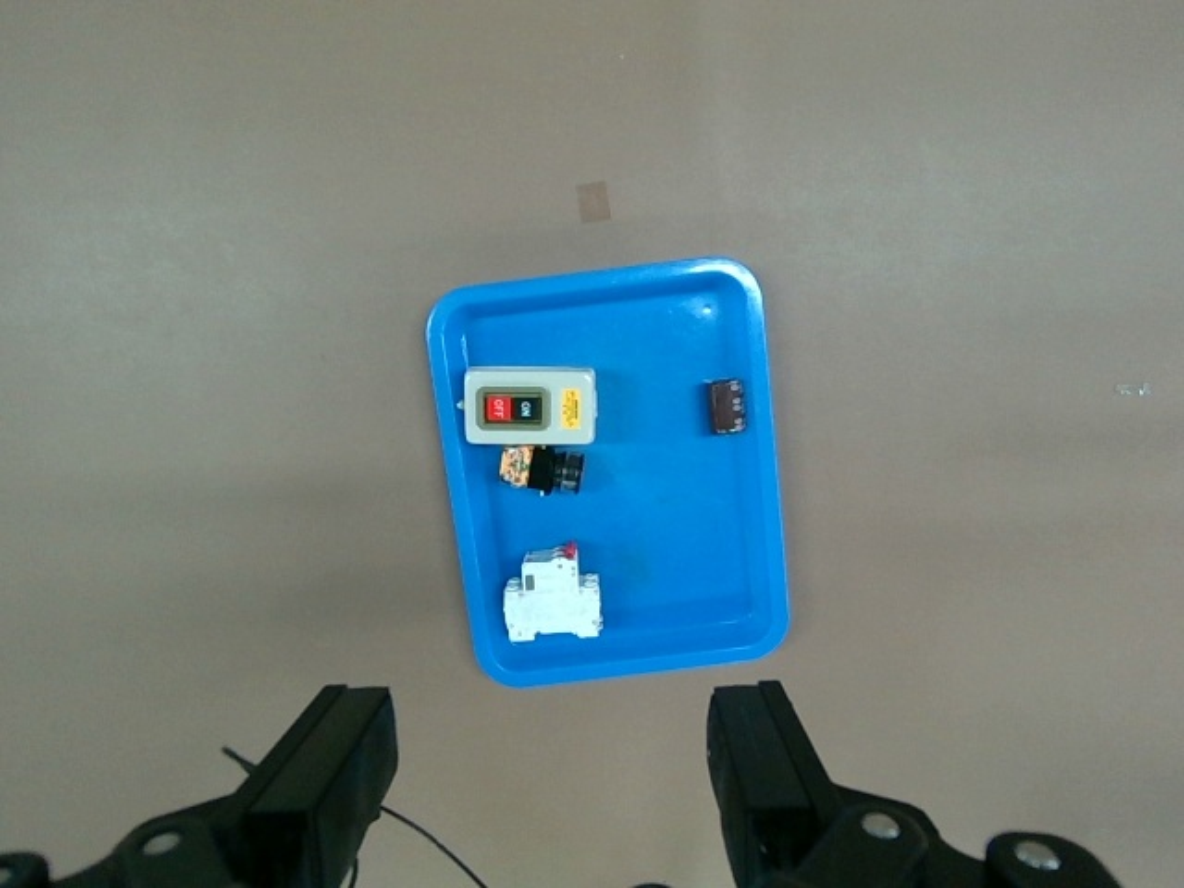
Query: With the gripper opened to 13 cm, will the blue tray near <676, 509> fit between the fingers? Return a boolean.
Result: false
Query: How far off is the blue tray near <676, 509> from whoever took this picture in centimeters? Number only.
Result: 61.1
